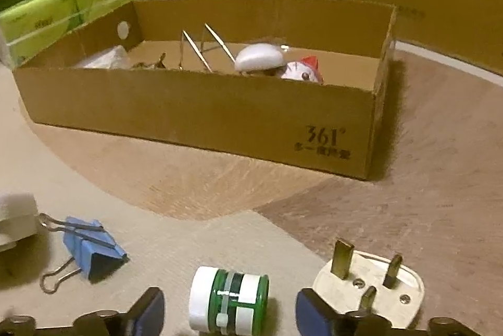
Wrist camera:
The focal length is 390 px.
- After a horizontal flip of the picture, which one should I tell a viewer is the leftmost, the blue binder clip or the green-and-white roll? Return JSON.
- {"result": "the green-and-white roll"}
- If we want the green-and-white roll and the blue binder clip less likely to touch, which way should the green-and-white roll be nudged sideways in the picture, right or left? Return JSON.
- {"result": "right"}
